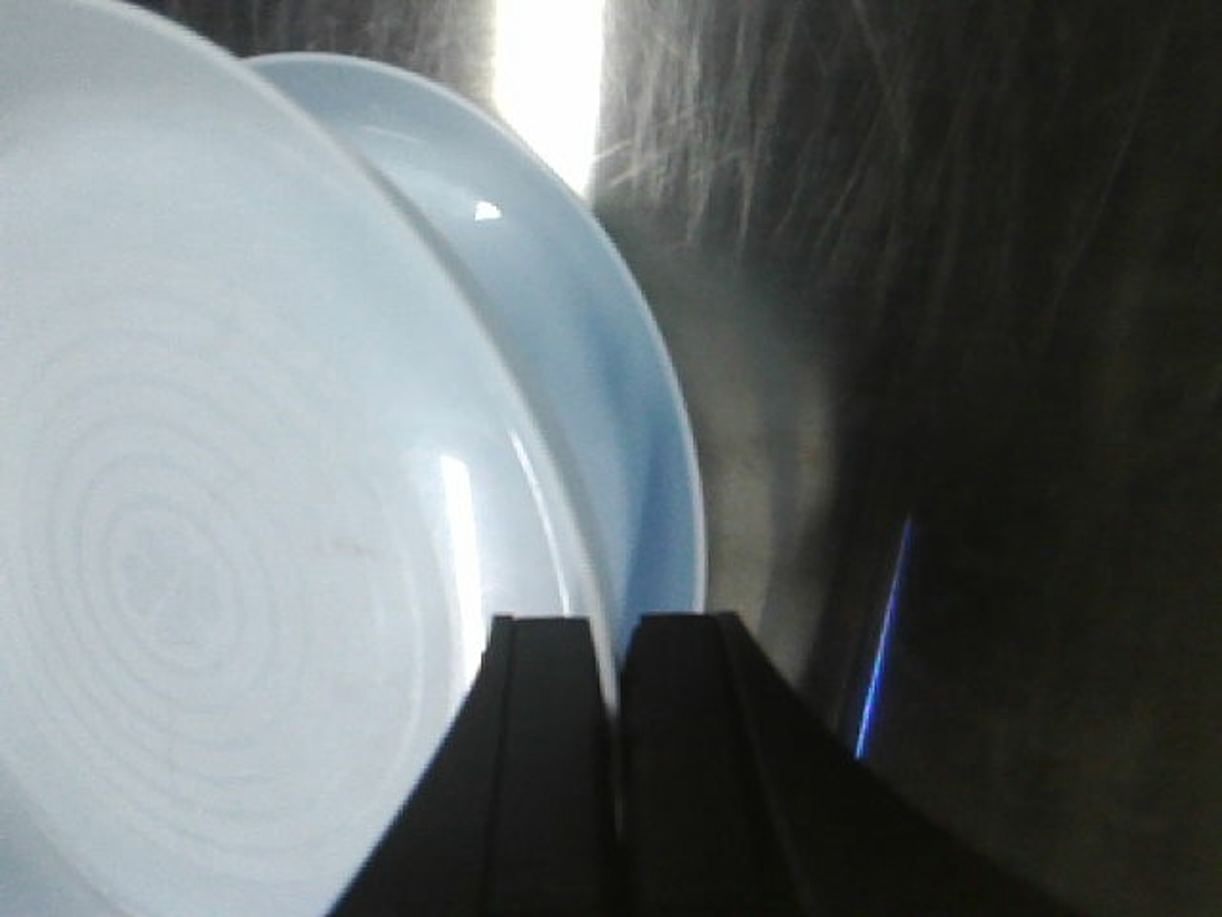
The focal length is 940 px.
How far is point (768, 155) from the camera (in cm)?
17.0
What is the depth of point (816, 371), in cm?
16.8
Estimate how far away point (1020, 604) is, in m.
0.154
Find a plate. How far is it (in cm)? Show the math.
Location: (566, 314)
Opposite edges: (372, 62), (704, 584)
Span in pixels = √((704 − 372)² + (584 − 62)²) = 619 px
True span ≈ 12.8 cm
Depth = focal length × true span ÷ span in pixels = 940 × 12.8 ÷ 619 = 19.4 cm
